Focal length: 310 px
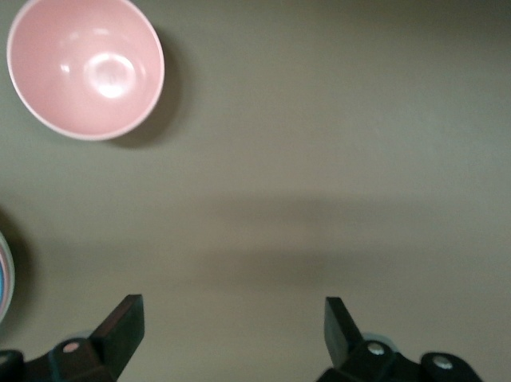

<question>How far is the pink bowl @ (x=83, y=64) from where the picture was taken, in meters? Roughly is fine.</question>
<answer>About 0.31 meters</answer>
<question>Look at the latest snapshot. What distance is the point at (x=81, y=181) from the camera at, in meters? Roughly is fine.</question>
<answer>About 0.34 meters</answer>
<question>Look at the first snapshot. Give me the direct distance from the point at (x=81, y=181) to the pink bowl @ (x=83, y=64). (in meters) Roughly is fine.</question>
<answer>About 0.12 meters</answer>
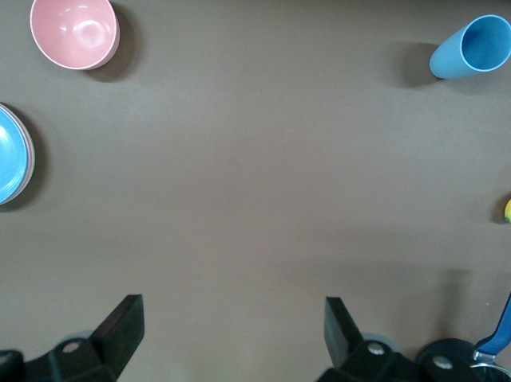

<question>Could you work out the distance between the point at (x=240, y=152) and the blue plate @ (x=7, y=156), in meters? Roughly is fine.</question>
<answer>About 0.43 meters</answer>
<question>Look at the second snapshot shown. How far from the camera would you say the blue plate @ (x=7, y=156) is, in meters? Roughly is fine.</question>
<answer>About 0.56 meters</answer>
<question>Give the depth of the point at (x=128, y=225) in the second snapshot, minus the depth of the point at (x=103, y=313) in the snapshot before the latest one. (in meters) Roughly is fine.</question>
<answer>0.22 meters</answer>
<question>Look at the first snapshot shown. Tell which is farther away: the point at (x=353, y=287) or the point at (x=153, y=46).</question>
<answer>The point at (x=353, y=287)</answer>
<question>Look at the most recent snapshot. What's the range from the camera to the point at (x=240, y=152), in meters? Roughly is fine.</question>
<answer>About 0.57 meters</answer>
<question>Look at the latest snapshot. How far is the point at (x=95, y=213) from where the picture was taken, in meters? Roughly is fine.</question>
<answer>About 0.58 meters</answer>
